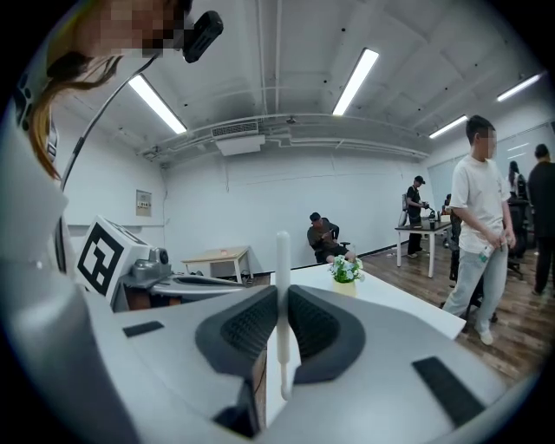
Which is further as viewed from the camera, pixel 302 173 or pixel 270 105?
pixel 302 173

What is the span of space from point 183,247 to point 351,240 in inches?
159.22

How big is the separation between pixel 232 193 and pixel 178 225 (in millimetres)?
1558

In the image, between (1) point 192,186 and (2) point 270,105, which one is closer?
(2) point 270,105

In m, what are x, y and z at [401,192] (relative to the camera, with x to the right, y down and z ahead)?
(3.668, -0.857, 3.081)

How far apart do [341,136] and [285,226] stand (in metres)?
2.608

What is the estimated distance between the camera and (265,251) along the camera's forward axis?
2.790 m

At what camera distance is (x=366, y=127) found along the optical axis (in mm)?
2801

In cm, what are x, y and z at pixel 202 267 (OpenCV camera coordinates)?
(-179.2, 108.0, 263.3)

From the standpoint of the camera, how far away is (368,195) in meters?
3.026

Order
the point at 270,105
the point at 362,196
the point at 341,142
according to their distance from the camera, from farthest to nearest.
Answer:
the point at 362,196, the point at 341,142, the point at 270,105

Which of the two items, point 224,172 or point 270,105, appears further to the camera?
point 224,172

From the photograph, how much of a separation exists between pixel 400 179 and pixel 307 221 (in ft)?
10.965

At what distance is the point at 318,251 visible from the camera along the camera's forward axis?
83.70 inches

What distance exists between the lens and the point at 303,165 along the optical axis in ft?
9.641

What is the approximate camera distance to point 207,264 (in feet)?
8.696

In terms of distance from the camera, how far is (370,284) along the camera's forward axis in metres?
0.572

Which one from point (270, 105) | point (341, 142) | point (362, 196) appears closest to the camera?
point (270, 105)

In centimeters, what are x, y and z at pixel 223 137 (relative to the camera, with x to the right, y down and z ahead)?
(-107.9, -155.4, 209.4)

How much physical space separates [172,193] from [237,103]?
2.557m

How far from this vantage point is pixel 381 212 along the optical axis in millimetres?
3026

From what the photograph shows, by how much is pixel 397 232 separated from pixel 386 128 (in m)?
3.251

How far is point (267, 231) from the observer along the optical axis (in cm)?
281.1
